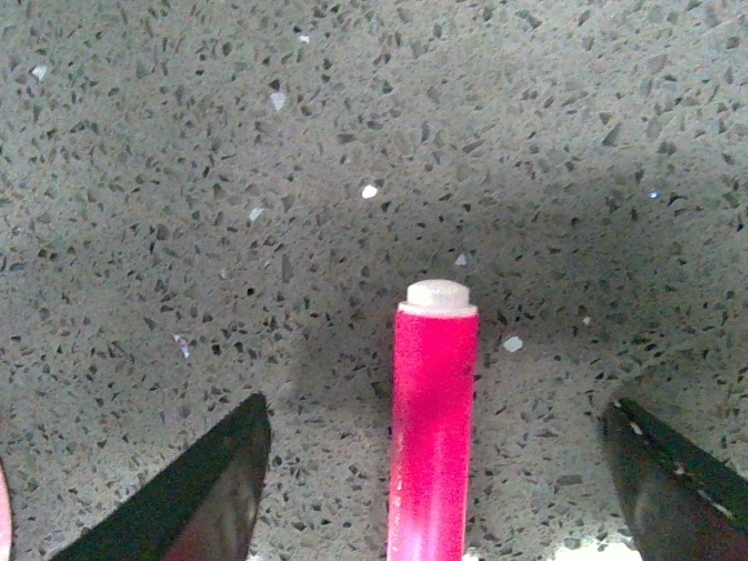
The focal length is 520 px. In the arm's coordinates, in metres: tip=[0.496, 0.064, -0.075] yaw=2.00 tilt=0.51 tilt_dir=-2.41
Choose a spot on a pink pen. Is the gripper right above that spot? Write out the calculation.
Pink pen: pixel (436, 321)
Spot straight below the gripper: (427, 411)
Error right in the picture ≈ 0.002 m
Error up in the picture ≈ 0.019 m
Picture right, in the arm's axes = (cos(yaw), sin(yaw)) = (cos(2.00), sin(2.00)) = (-0.416, 0.909)
Picture up, in the arm's axes = (-sin(yaw), cos(yaw)) = (-0.909, -0.416)
Move = error right × picture right + error up × picture up = 0.002 × (-0.416, 0.909) + 0.019 × (-0.909, -0.416) = (-0.018, -0.006) m
New position = tip + move = (0.496, 0.064) + (-0.018, -0.006) = (0.478, 0.058) m
Length of the move = √((-0.018)² + (-0.006)²) = 0.019 m
Lined up (within 0.02 m)? 0.019 < 0.02, so yes
